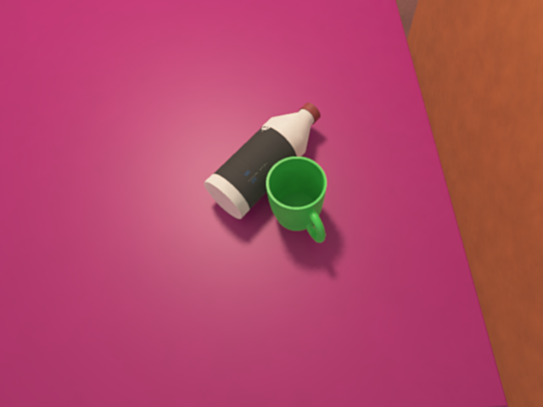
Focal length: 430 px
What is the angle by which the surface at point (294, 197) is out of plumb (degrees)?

89

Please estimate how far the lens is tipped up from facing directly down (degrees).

26

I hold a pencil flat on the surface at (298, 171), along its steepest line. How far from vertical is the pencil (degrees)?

3

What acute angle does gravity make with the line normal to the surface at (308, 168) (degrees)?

89

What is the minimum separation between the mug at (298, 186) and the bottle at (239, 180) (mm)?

6

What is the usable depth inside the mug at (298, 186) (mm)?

81

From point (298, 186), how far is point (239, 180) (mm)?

92

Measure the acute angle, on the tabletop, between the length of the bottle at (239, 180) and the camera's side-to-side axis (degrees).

49

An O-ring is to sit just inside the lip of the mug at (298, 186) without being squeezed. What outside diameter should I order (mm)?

68

